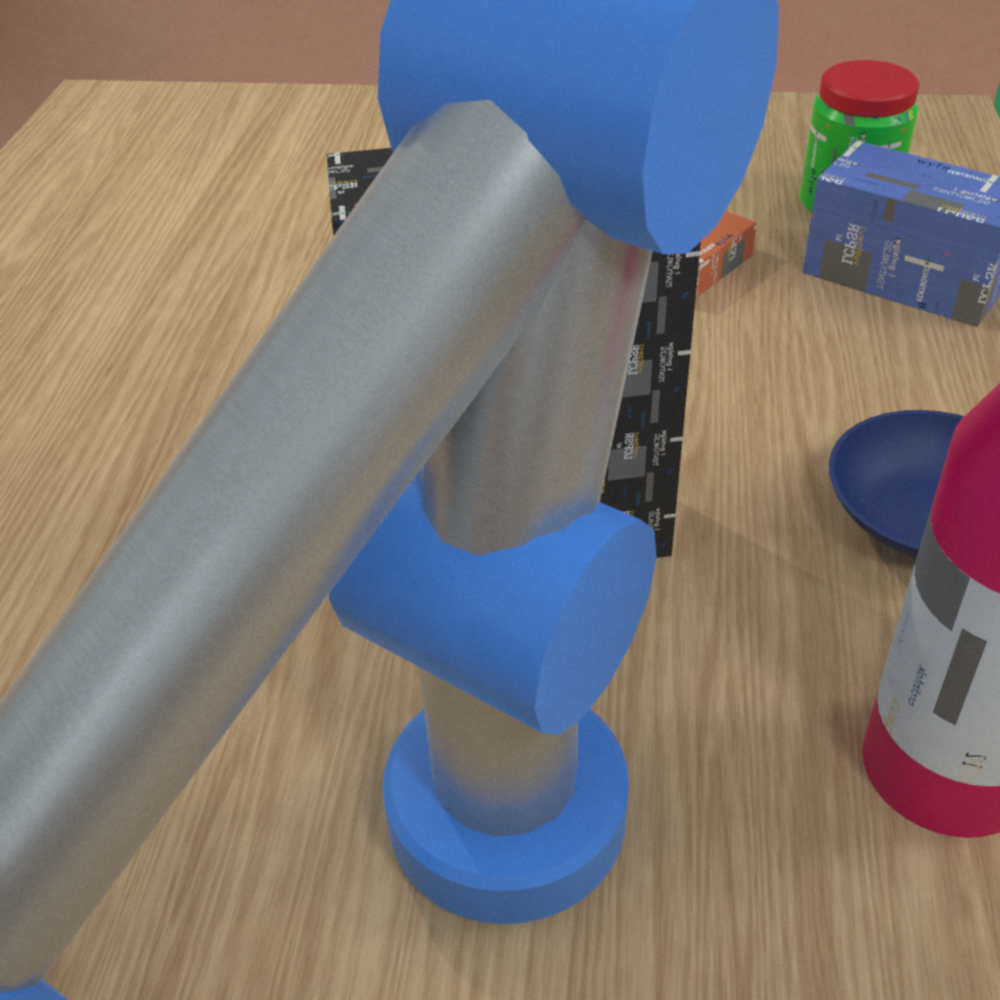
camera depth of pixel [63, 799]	344 mm
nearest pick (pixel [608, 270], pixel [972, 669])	Pixel [608, 270]
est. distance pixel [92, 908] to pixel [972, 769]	342 mm
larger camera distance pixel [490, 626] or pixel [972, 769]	Pixel [972, 769]
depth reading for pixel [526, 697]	385 mm
